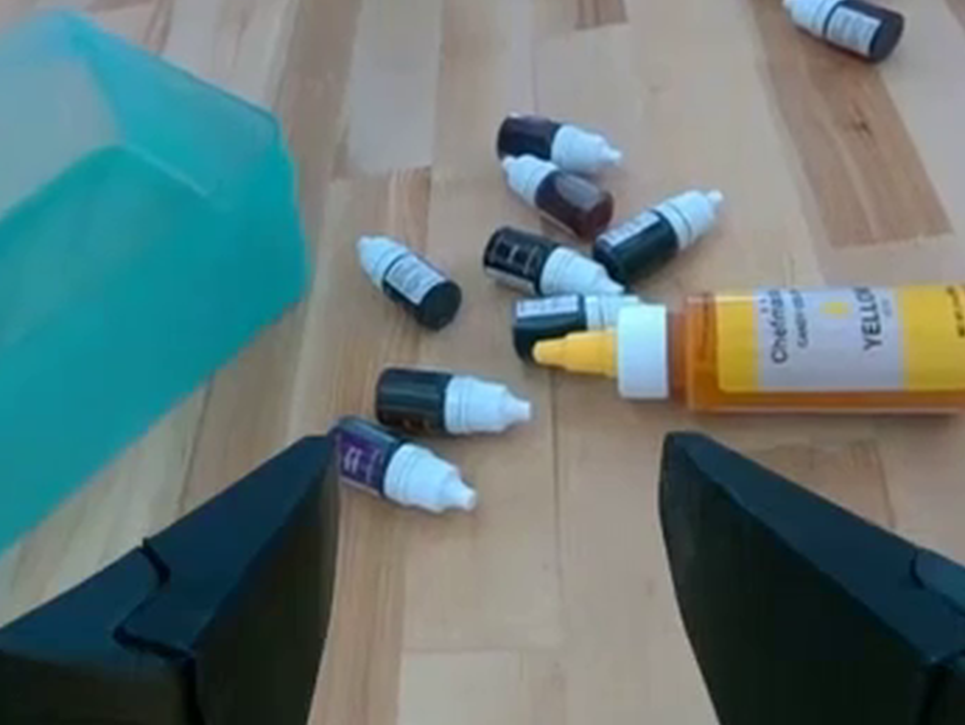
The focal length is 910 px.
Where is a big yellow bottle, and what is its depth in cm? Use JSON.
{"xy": [773, 351], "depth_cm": 24.4}
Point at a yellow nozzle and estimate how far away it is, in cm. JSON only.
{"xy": [580, 354], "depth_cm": 27.3}
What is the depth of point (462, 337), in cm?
31.2
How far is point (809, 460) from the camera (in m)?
0.254
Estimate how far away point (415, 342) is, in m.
0.315
